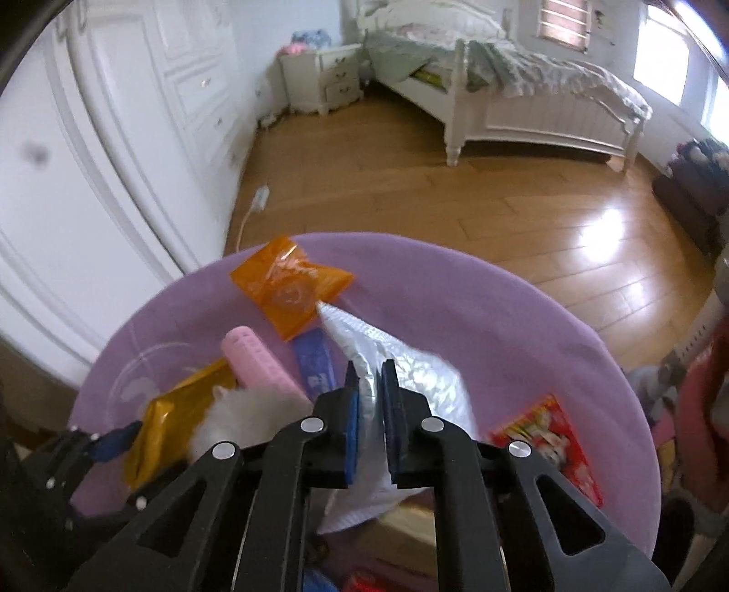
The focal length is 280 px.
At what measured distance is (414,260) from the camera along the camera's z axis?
0.244 meters

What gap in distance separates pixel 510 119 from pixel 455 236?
84.9 cm

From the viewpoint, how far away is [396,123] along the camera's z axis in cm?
173.5

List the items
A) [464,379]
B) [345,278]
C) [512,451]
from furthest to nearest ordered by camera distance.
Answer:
[345,278], [464,379], [512,451]

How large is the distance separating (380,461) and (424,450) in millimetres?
35

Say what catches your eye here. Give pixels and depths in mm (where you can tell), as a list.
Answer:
- mat (500, 318): 208 mm
- silver-white padded wrapper (411, 377): 127 mm
- red packet (547, 436)

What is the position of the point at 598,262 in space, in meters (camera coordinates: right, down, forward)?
(1.066, -0.189, 0.962)

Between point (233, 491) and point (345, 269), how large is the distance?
0.204 m

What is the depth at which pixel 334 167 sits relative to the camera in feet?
4.630

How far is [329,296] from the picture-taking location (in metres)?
0.222

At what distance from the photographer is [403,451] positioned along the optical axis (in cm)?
7.1

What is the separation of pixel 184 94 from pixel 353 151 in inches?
41.61

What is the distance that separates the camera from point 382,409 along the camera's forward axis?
10.2 cm

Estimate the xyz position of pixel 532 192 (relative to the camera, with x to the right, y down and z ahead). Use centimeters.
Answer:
(87.7, -58.7, 122.7)

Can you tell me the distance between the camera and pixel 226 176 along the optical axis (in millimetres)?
1103

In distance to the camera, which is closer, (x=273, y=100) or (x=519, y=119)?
(x=519, y=119)

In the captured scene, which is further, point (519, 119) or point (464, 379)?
point (519, 119)

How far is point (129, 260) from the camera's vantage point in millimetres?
439
